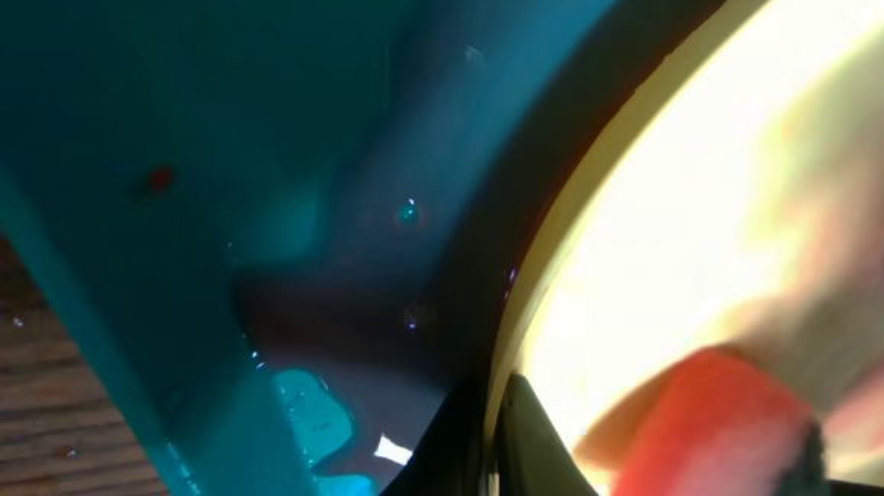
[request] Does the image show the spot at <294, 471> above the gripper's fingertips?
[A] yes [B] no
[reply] [B]
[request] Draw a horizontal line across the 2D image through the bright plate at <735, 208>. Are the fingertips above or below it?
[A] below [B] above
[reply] [A]
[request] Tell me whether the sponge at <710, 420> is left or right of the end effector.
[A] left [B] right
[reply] [B]
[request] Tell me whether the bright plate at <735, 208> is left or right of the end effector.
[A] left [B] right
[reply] [B]
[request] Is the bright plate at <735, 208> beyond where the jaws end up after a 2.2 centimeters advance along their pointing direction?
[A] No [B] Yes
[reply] [A]
